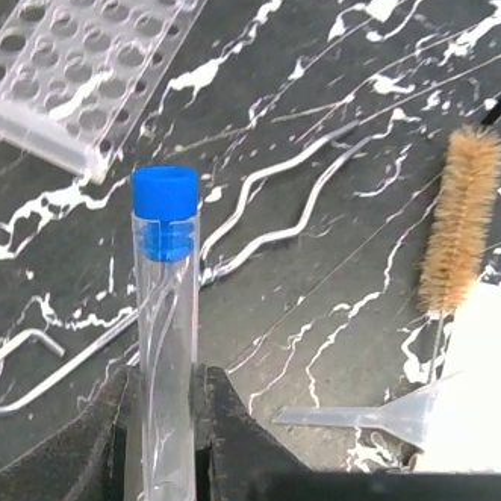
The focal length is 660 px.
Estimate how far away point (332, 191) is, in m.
0.34
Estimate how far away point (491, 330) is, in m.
0.32
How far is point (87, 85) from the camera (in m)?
0.35
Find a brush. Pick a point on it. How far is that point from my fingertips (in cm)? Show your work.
Where the fingertips would meet: pixel (167, 381), depth: about 14.9 cm
Brush: pixel (476, 152), depth: about 31.4 cm
Ahead = object depth - fingertip depth = 31.4 - 14.9 = 16.5 cm
Right of the fingertips: about 13.9 cm
Down from the fingertips: about -9.0 cm
Distance = sqrt(ahead^2 + right^2 + down^2) = sqrt(16.5^2 + 13.9^2 + (-9.0)^2) = 23.4 cm
